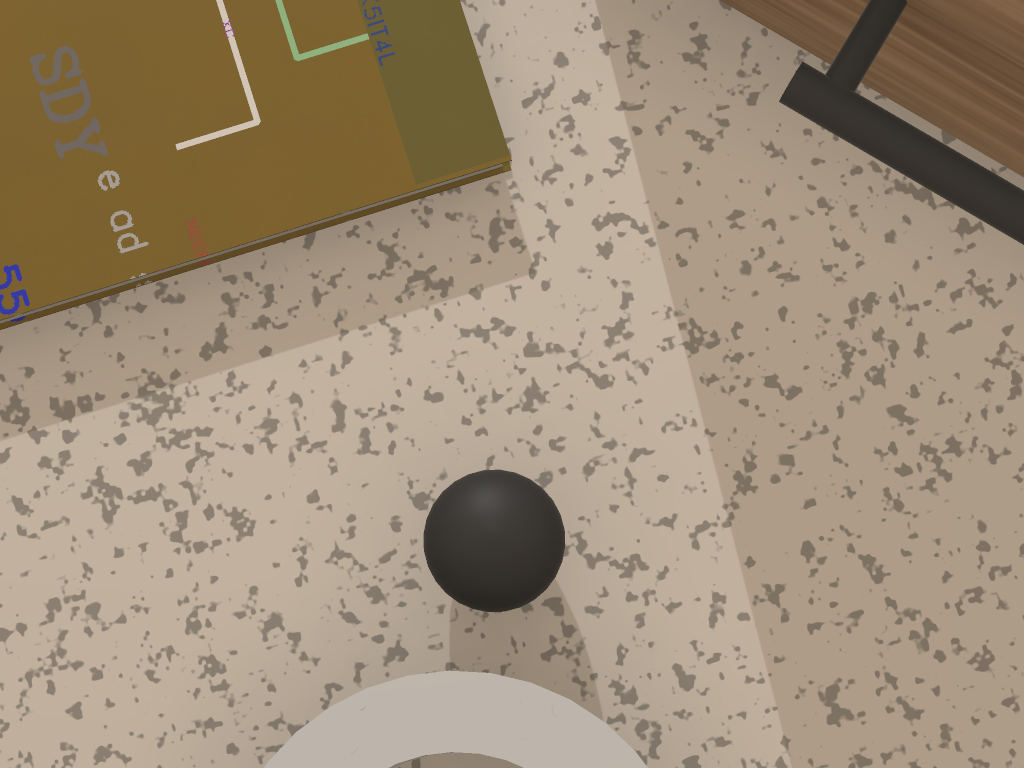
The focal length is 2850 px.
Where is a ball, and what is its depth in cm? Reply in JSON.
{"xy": [494, 540], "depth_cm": 70.1}
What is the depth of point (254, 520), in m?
0.737
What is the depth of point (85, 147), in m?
0.737
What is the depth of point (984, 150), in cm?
74.0
